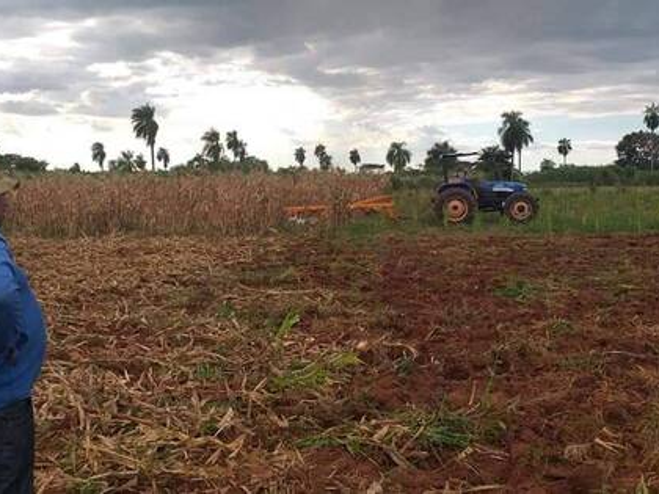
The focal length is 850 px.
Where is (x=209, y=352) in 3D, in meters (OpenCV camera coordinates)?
(-0.89, 0.78, 6.33)

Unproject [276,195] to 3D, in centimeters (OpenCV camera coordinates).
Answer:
(-112, -110, 1824)

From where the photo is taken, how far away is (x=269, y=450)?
4.50 metres

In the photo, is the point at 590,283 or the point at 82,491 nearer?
the point at 82,491

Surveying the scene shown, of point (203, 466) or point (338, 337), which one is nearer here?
point (203, 466)

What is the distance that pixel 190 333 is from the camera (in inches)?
275

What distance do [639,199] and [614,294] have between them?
55.8ft

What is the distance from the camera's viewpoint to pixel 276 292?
9.12m

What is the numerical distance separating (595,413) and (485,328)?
7.58 ft

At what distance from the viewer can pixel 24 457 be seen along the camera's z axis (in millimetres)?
3016

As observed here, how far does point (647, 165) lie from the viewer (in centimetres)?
7841

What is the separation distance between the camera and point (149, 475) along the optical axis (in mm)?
4065

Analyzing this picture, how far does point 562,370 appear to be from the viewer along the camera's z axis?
19.0ft

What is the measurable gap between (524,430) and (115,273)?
702cm

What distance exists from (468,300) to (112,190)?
35.7 ft

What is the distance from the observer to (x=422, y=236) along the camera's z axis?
624 inches

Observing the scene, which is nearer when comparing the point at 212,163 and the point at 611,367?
the point at 611,367

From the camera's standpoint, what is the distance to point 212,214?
17111 millimetres

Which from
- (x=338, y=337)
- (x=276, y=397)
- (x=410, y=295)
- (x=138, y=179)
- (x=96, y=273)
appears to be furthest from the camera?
(x=138, y=179)

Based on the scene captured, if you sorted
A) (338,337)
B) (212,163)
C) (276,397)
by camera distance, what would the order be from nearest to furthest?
(276,397) < (338,337) < (212,163)

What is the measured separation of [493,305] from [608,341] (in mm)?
1766

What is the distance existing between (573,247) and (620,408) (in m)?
8.64

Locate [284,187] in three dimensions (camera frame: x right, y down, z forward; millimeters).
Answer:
(-985, -1313, 18836)
